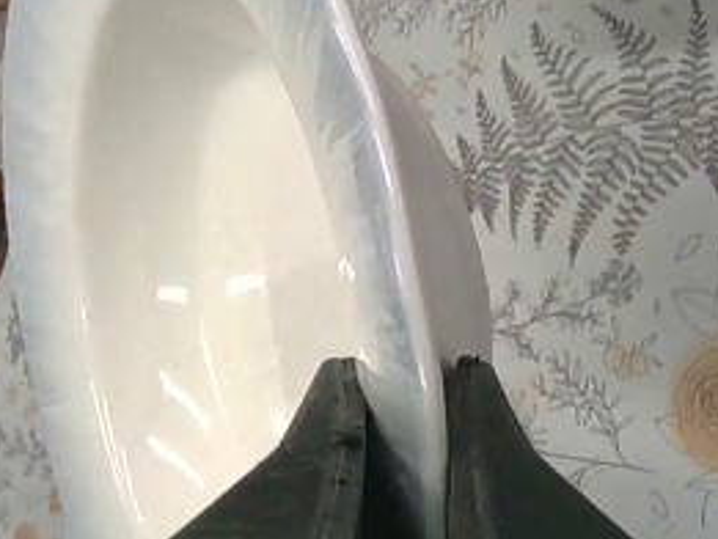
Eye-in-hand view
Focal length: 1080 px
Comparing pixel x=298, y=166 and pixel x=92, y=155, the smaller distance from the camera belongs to pixel x=298, y=166.
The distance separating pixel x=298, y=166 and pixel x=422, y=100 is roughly 12 inches.
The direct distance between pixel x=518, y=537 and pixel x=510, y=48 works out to 15 inches.
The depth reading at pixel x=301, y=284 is 8 inches.
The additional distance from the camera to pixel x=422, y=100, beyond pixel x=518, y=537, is 16 inches.
